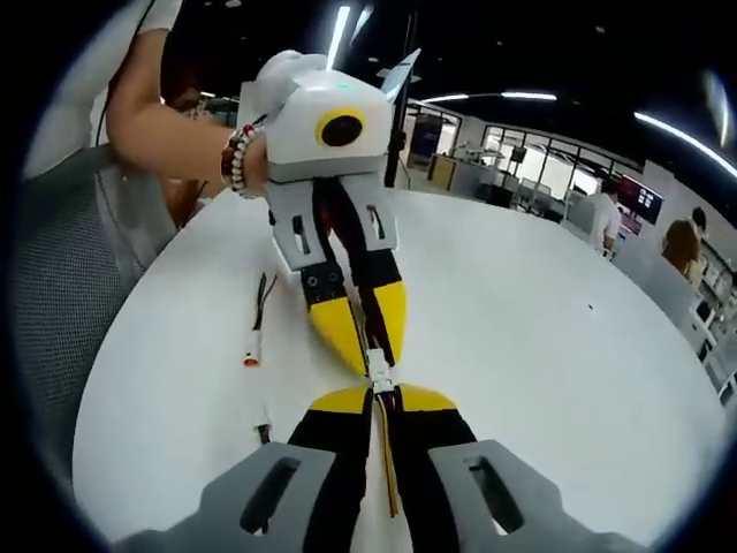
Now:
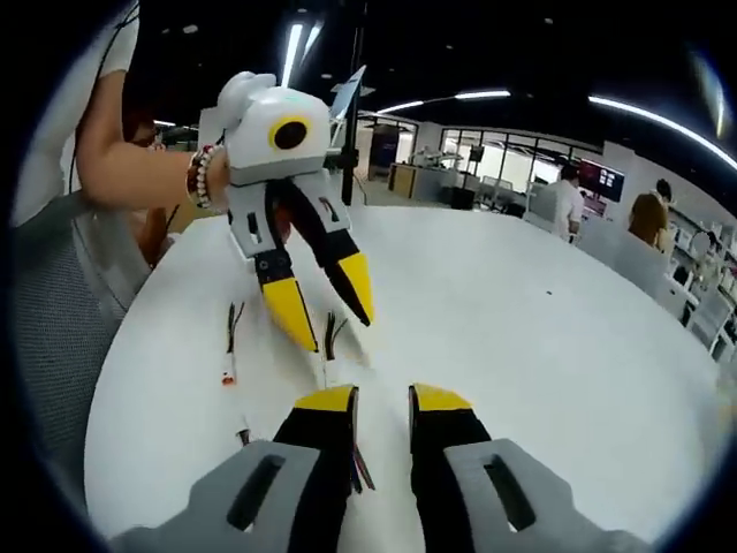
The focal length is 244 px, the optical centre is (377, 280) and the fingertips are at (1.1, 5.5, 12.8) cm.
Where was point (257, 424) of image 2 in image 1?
[280, 411]
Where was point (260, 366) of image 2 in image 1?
[291, 350]
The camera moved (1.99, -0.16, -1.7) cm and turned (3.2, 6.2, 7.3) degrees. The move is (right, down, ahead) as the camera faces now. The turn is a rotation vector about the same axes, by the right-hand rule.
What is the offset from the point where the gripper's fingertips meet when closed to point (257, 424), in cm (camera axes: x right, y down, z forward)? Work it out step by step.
Match in image 1: (280, 411)
Lens distortion: too large to triangulate
Depth by eye ≈ 12.4 cm
Right of the camera ≈ -7.8 cm
Down from the camera ≈ 9.3 cm
Offset = (right, down, depth) - fingertips = (-7.8, 9.3, 12.4) - (1.1, 5.5, 12.8) = (-8.9, 3.8, -0.4) cm
Would closing now pinch that exact spot? no
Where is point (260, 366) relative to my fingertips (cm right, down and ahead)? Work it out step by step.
Match in image 1: (291, 350)
Lens distortion: too large to triangulate
Depth by eye ≈ 16.6 cm
Right of the camera ≈ -9.1 cm
Down from the camera ≈ 6.7 cm
Offset = (right, down, depth) - fingertips = (-9.1, 6.7, 16.6) - (1.1, 5.5, 12.8) = (-10.2, 1.2, 3.8) cm
Would closing now pinch that exact spot? no
